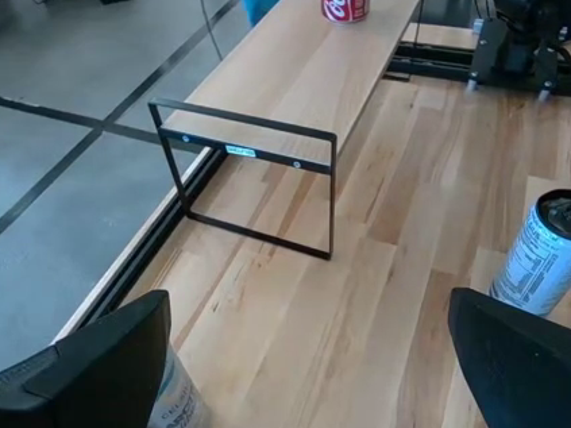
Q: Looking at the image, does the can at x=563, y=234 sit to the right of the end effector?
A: yes
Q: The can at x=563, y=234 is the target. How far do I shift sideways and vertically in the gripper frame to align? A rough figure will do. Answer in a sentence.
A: It's 209 millimeters to the right and 55 millimeters down in the gripper's frame.
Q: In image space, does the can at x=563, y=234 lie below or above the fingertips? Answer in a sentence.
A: In the photo, the can at x=563, y=234 is above the fingertips.
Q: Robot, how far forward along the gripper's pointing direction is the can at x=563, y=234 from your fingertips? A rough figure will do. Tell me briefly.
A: About 212 millimeters along the axis.
